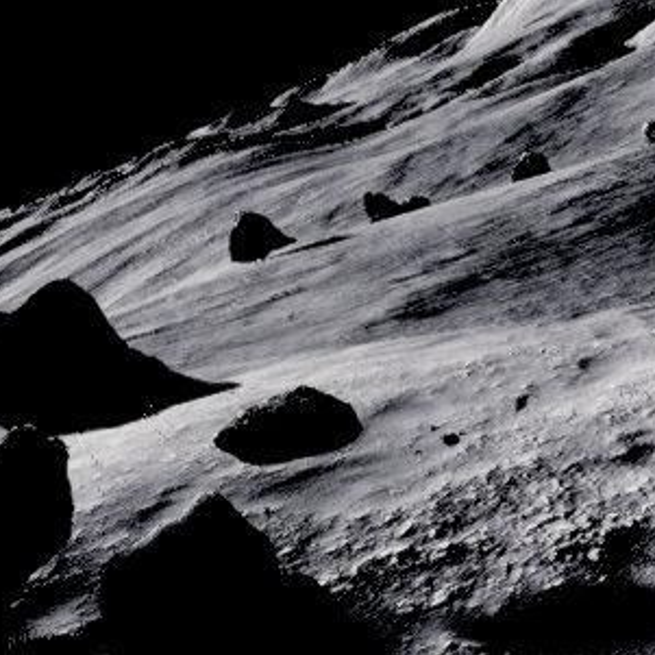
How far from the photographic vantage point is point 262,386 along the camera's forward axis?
32.3 ft

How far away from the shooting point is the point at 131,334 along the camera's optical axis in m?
19.7

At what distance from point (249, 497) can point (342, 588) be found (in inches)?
83.8

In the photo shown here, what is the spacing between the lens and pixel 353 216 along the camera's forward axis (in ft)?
216

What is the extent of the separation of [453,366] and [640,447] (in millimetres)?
3660

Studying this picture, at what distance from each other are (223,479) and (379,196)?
2967cm

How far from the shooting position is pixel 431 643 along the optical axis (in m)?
3.31

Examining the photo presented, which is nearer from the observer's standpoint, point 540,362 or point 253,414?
point 253,414

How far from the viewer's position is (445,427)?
6703 mm

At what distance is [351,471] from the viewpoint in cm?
615

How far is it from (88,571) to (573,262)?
12647 mm

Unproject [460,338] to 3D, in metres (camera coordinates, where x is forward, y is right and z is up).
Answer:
(11.33, 2.16, -0.23)

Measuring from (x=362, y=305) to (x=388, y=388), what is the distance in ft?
25.9

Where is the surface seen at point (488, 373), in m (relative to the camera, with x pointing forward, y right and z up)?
(8.09, 1.88, -0.57)

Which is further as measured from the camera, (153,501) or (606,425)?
(153,501)

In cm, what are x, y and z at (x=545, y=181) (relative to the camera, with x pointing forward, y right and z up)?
(2553, 775, 502)

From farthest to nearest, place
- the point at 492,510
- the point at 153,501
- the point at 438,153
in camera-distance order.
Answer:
the point at 438,153 → the point at 153,501 → the point at 492,510

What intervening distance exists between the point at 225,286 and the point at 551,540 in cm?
2127

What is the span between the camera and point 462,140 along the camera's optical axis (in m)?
80.6

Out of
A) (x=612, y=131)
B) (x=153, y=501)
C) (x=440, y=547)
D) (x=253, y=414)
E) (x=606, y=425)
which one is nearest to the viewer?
(x=440, y=547)

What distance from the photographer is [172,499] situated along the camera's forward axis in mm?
6395

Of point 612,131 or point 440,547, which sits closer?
point 440,547

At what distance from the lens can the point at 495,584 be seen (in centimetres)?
370
